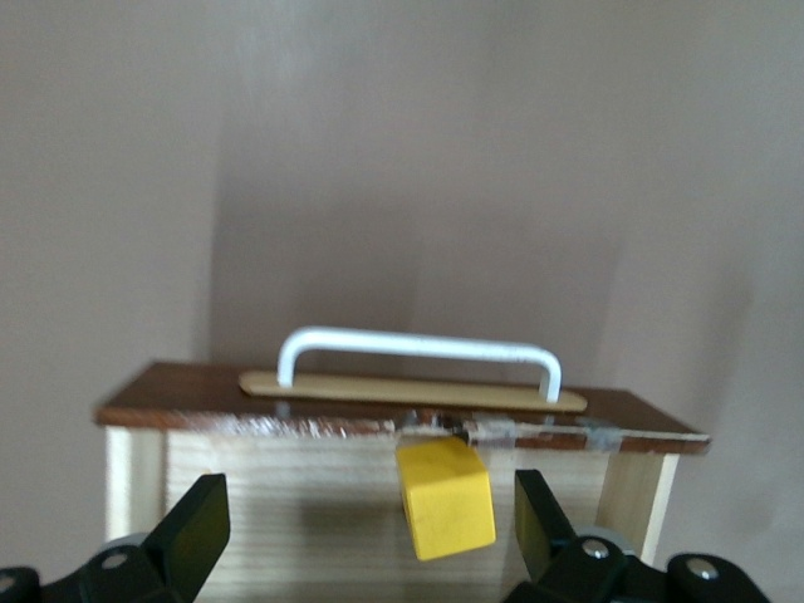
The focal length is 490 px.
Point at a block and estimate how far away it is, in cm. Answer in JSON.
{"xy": [444, 498], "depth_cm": 26.0}
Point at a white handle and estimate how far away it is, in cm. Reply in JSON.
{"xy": [421, 346], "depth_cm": 26.8}
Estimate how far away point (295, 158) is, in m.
0.372
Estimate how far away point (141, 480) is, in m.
0.261
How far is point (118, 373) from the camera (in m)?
0.387
